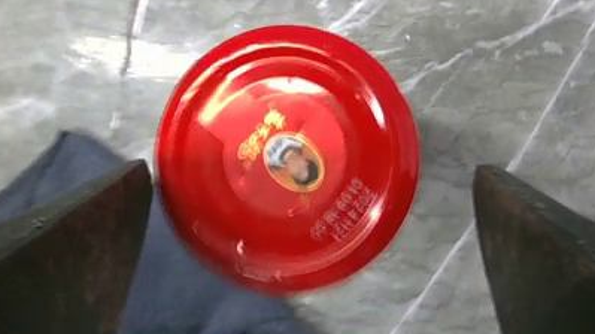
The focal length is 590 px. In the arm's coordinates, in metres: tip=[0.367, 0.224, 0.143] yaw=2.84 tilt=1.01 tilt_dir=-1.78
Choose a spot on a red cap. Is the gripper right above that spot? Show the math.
Red cap: at (288, 151)
Where the gripper would land: (307, 177)
Error right in the picture ≈ -0.003 m
Error up in the picture ≈ 0.006 m
Picture right, in the arm's axes = (cos(yaw), sin(yaw)) = (cos(2.84), sin(2.84)) = (-0.955, 0.297)
Picture up, in the arm's axes = (-sin(yaw), cos(yaw)) = (-0.297, -0.955)
Move = error right × picture right + error up × picture up = -0.003 × (-0.955, 0.297) + 0.006 × (-0.297, -0.955) = (0.001, -0.007) m
New position = tip + move = (0.367, 0.224) + (0.001, -0.007) = (0.368, 0.217) m
Distance to move = √(0.001² + (-0.007)²) = 0.007 m
Lined up (within 0.02 m)? 0.007 < 0.02, so yes
